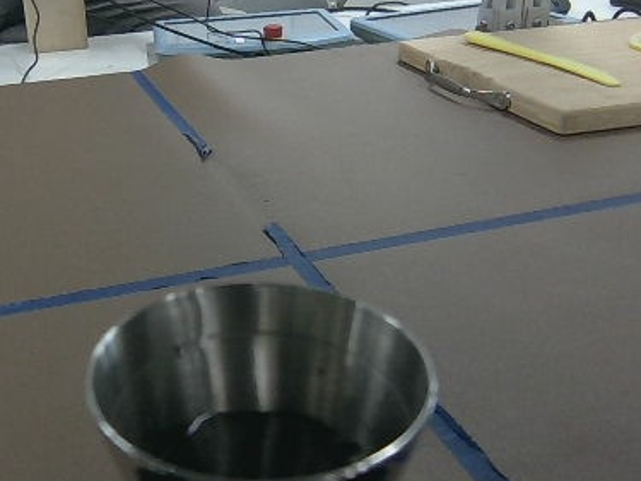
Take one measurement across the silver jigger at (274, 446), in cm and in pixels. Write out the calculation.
True size ~ 3.7 cm
Endpoints: (111, 446), (411, 446)
Size in the image = 411 - 111 = 300 px
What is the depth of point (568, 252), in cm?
38.6
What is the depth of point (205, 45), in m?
1.175
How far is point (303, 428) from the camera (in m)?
0.128
